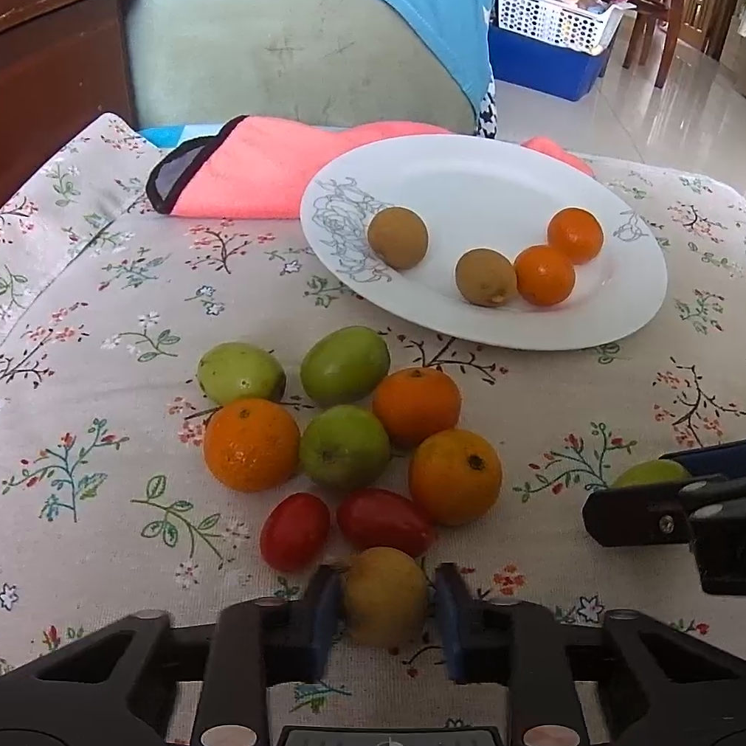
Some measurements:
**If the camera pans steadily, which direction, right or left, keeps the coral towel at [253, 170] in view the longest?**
left

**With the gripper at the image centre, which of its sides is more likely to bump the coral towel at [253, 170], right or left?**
left

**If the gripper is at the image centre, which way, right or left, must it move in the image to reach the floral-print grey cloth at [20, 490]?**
left

